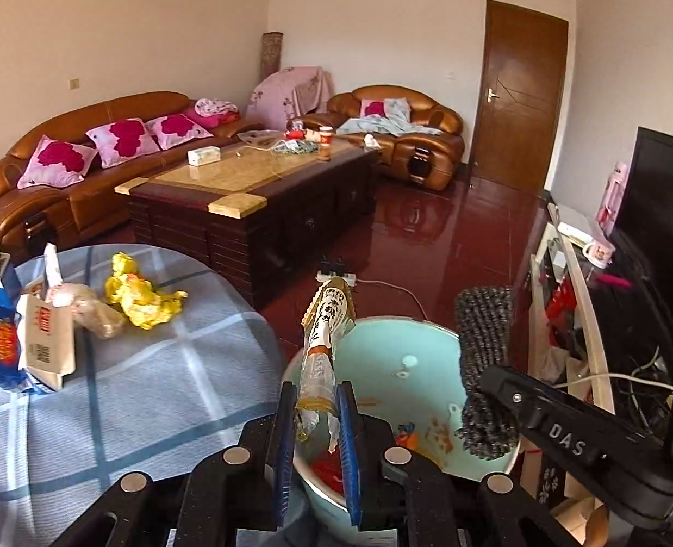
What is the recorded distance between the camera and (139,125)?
2.05m

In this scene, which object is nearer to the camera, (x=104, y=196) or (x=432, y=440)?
(x=432, y=440)

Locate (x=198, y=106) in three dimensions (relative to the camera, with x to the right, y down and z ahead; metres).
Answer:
(-1.150, -1.475, 2.474)

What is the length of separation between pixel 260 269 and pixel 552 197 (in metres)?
3.21

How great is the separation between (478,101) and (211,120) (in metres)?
2.67

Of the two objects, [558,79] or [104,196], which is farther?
[558,79]

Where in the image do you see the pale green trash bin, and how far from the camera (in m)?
[423,344], 0.362 m

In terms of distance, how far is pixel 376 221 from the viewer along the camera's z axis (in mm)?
2066

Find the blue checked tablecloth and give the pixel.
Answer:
(70, 441)

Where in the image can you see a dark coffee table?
[255,197]

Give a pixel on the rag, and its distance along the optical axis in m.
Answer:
[484, 344], 0.205 m

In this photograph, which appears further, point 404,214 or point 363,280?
point 404,214

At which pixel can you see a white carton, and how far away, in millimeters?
(45,344), 204 millimeters

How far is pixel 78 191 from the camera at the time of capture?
1.47m

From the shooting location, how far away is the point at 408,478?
0.06 meters

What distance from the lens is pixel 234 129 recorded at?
249.1cm

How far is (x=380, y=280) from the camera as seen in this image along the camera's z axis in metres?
1.51

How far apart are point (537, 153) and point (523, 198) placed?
0.60 m

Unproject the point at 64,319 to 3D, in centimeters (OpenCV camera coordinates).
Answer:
(-25.0, 3.5, 23.2)

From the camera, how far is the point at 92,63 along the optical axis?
1821 mm

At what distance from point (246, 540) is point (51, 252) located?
1.248 ft

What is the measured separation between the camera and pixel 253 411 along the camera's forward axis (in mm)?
230

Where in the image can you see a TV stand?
(581, 300)
